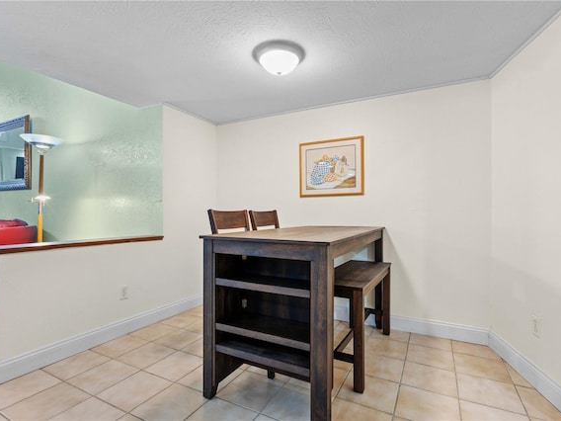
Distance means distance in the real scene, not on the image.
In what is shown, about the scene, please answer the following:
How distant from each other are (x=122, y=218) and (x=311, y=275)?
2642 millimetres

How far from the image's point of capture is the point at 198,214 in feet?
10.5

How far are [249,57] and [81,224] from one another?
3.08 meters

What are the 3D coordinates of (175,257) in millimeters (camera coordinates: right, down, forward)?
(-1131, 507, 2951)

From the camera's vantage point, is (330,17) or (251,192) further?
(251,192)

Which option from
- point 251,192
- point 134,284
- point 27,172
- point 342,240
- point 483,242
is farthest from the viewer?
point 27,172

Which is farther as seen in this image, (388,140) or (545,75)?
(388,140)

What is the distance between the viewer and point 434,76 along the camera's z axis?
7.07 ft

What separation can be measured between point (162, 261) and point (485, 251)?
2.98 meters

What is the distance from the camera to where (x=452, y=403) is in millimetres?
1460

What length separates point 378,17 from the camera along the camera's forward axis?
1503 mm

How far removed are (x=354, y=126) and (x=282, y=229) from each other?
4.37 ft

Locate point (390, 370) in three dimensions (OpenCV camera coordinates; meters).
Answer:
(0.76, 1.09, 1.81)

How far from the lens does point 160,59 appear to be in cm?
199

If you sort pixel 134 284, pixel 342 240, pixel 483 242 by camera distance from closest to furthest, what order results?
pixel 342 240 < pixel 483 242 < pixel 134 284

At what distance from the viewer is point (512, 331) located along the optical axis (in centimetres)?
185

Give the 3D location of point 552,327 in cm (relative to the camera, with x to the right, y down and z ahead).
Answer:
(157, 67, 148)

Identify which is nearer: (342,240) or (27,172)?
(342,240)

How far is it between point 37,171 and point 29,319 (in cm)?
318

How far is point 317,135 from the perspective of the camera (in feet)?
9.25

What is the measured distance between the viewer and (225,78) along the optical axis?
2259 mm

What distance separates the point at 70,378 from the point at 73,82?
2303mm

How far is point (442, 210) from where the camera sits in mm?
2280
